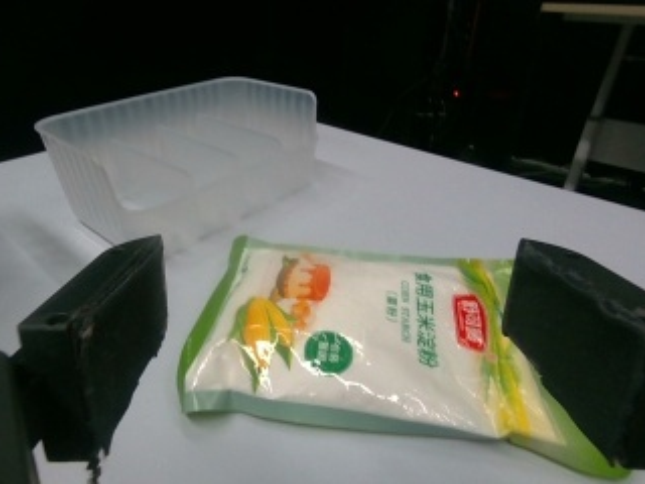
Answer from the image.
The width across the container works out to 0.24 m.
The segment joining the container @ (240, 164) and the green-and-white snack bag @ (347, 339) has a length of 0.20 m.
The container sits 0.38 m from the camera.
